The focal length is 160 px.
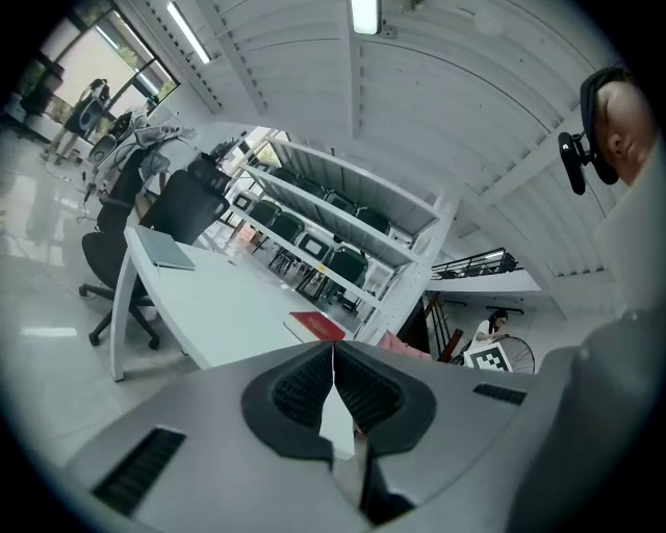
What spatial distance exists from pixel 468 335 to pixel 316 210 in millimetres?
5441

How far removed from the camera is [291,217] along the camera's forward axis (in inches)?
55.49

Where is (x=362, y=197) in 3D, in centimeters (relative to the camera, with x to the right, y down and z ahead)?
(32.0, -72.2, 163.5)

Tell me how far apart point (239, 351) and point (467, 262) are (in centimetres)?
668.3

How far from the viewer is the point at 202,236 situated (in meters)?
1.214

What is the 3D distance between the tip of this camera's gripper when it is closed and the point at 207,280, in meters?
0.554

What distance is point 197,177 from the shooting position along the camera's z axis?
0.811 m

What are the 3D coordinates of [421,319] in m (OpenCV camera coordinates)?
(2.929, 1.858, 4.656)

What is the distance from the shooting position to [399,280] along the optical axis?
1458mm

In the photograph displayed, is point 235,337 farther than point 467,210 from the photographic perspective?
No

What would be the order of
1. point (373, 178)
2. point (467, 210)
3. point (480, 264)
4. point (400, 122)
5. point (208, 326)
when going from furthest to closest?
point (480, 264) > point (467, 210) > point (400, 122) > point (373, 178) > point (208, 326)

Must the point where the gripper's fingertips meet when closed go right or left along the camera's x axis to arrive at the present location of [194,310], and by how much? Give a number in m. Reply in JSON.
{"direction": "left", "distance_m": 0.334}

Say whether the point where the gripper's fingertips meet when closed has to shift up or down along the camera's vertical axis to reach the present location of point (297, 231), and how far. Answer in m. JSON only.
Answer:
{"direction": "up", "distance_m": 0.333}

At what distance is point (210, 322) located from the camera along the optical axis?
11.85 inches

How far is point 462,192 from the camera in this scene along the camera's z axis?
1616 mm

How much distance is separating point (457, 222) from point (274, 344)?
25.022 feet

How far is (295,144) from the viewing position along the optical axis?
1372 millimetres

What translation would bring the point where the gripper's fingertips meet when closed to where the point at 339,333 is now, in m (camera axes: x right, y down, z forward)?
(0.020, 0.260, 0.552)

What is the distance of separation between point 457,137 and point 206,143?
17.231ft

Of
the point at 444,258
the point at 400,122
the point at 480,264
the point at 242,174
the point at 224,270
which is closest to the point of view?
the point at 224,270

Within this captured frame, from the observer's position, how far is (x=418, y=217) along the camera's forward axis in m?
1.343

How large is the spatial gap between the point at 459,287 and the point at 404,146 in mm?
4465

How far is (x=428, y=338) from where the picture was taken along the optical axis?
4.045 meters

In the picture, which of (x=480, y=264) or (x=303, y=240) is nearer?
(x=303, y=240)

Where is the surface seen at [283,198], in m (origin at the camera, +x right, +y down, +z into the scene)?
(-0.609, -0.794, 1.801)

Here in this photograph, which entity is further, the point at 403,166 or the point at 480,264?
the point at 480,264

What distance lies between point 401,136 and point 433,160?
1.764 ft
